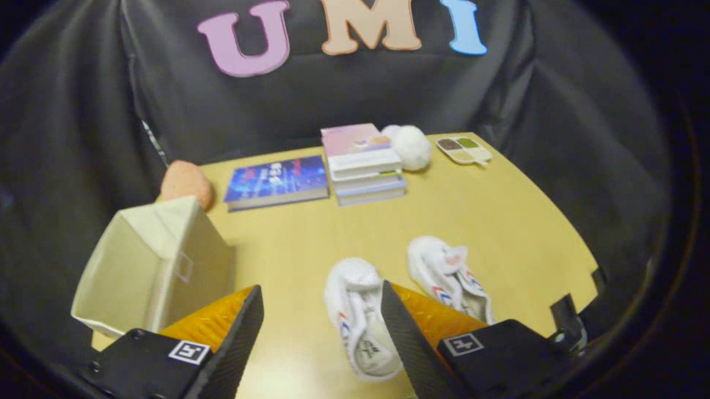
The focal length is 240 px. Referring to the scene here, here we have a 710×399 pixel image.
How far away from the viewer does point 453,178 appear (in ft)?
2.075

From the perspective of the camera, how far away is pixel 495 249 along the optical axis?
1.404 feet

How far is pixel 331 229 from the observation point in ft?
1.590

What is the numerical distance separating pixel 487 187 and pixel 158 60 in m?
1.168

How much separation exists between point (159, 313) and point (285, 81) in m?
0.794

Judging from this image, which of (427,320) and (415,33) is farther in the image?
(415,33)

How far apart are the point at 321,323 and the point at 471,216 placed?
41.0cm

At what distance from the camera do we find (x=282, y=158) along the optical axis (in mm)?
746

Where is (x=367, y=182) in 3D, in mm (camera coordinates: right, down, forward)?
(30, -44, 541)

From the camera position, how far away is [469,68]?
29.19 inches

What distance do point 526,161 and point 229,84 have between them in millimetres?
1302

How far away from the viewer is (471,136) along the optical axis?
2.835 feet

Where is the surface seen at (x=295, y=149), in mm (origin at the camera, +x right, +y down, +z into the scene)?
(-219, -215, 870)

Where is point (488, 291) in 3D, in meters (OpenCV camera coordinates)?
(0.243, 0.184, 0.352)

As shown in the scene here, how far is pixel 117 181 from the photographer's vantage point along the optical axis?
0.545 m

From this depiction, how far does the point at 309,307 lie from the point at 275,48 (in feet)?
2.694

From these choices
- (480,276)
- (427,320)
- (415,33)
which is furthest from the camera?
(415,33)

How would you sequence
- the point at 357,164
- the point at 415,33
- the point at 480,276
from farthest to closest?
the point at 415,33, the point at 357,164, the point at 480,276

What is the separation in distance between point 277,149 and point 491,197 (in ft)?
2.429

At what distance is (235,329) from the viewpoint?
79 mm

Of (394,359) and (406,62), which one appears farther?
(406,62)

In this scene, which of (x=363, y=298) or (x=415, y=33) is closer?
(x=363, y=298)

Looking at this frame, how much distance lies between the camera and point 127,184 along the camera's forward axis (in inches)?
23.25
